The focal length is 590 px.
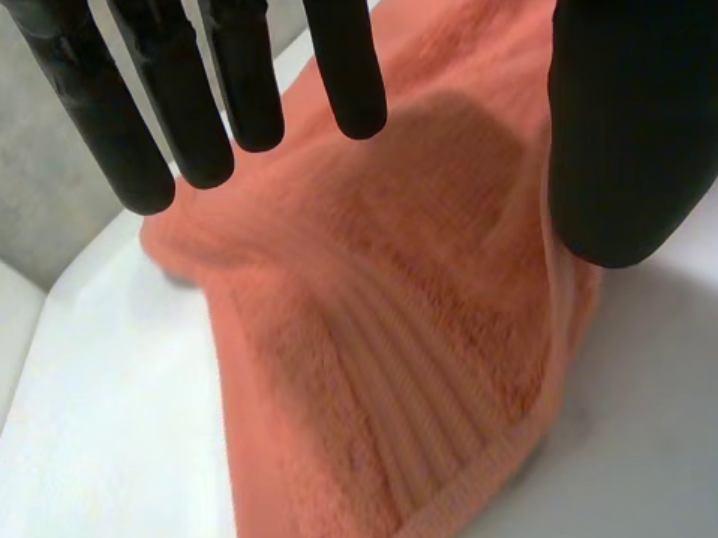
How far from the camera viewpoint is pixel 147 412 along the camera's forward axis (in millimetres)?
260

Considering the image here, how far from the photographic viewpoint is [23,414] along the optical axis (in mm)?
389

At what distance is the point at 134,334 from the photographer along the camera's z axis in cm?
33.5

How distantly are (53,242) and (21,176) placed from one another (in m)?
0.077

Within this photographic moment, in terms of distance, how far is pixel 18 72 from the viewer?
0.549 metres

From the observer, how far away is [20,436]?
36.3cm

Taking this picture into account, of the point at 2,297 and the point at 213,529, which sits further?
the point at 2,297

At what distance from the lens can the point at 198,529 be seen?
18.7 centimetres

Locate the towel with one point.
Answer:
(399, 331)

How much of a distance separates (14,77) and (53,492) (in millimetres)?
448

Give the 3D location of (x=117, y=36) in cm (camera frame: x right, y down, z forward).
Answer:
(-24.2, -23.3, 56.5)

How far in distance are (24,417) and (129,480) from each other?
197 millimetres

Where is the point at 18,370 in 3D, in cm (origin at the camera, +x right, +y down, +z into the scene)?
(-28.1, 8.4, 47.1)

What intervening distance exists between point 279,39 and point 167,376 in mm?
459

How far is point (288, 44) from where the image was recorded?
62.3cm

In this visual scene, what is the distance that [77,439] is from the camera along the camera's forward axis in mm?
295
